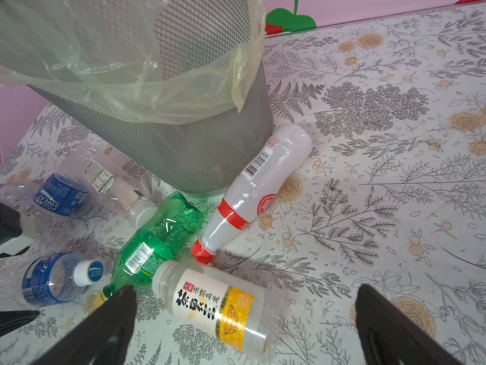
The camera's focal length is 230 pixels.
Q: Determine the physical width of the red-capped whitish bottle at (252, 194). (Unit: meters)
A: Somewhere near 0.054m.
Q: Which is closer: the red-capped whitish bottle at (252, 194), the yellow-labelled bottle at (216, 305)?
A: That's the yellow-labelled bottle.
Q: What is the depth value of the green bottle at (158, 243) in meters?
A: I'd estimate 0.284m.
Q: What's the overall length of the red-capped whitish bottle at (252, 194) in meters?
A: My estimate is 0.194m.
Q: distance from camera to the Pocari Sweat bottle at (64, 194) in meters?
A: 0.385m from the camera.
